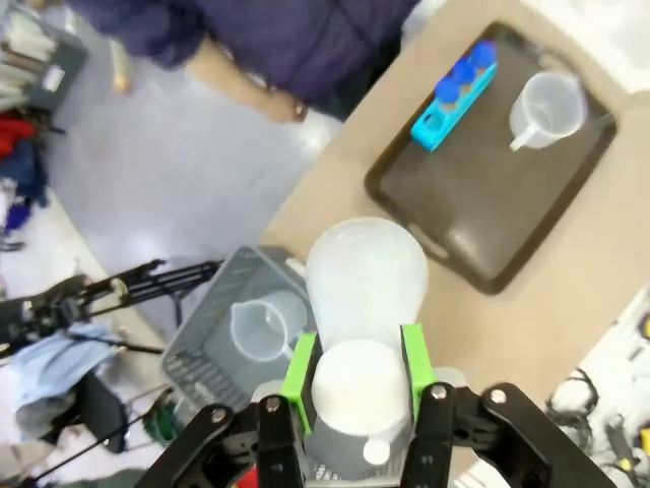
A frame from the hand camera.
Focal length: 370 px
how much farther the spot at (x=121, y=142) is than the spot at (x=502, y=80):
52.0 in
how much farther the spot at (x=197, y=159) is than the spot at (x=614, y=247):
47.7 in
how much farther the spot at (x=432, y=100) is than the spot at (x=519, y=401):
18.4 in
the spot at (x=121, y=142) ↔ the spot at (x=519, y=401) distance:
88.9 in
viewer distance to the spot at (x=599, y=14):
17.8 in
